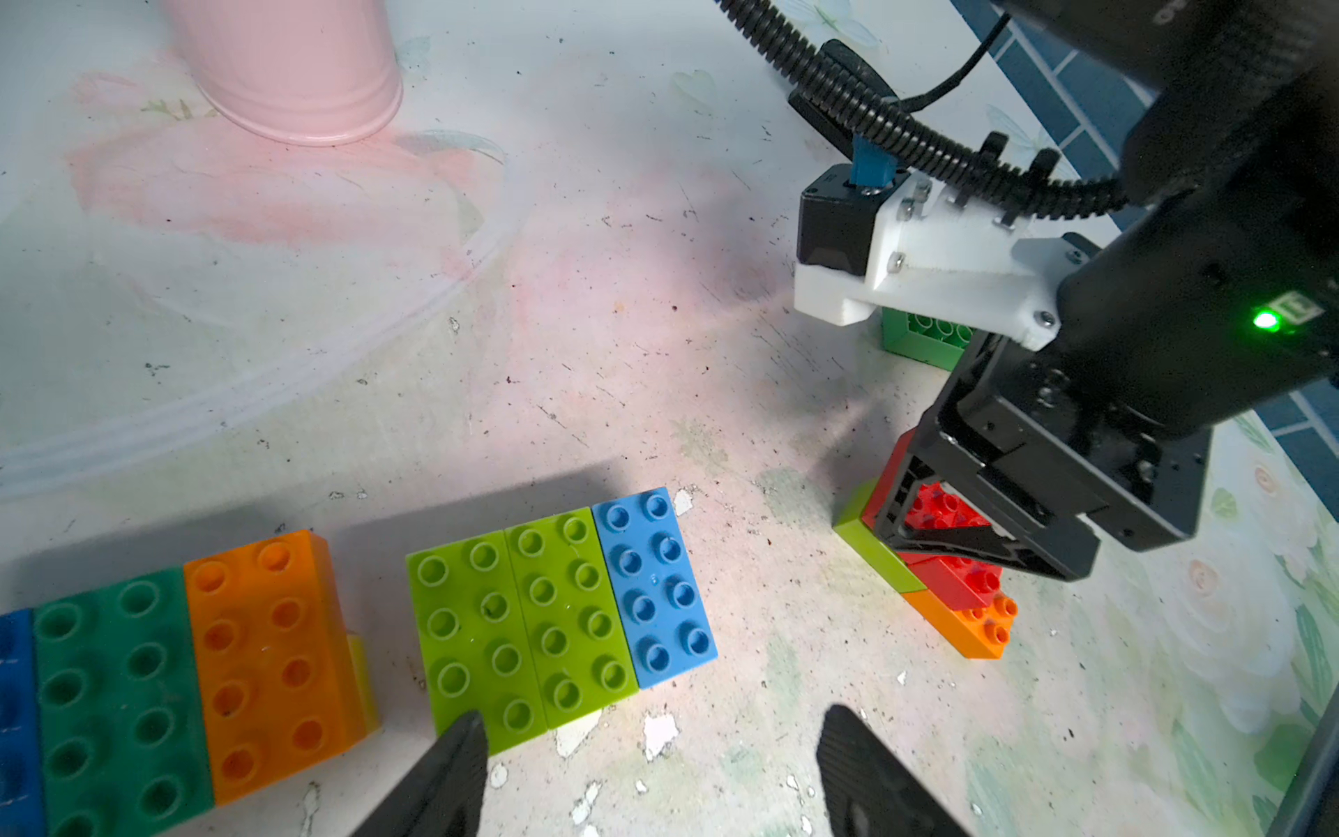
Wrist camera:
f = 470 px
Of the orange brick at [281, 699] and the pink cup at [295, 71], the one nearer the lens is the orange brick.
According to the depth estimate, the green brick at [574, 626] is 0.161 m from the camera.
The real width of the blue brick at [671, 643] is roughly 0.030 m.
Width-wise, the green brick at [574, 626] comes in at 0.031 m.
